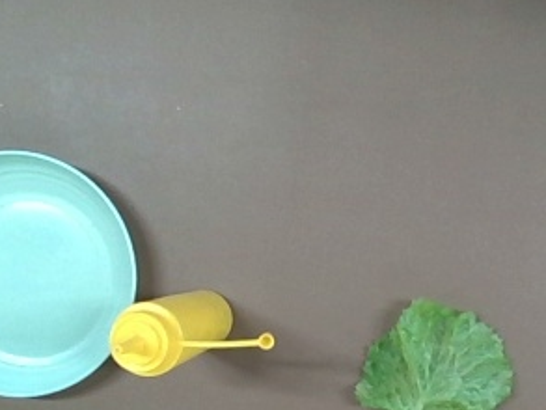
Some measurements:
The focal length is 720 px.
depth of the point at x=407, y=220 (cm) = 58.2
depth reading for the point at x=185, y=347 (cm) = 47.0
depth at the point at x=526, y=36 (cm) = 57.3
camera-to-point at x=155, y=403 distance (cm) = 61.0
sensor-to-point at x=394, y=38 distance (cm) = 59.1
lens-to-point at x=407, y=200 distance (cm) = 58.3
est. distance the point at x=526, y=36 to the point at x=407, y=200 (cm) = 16.1
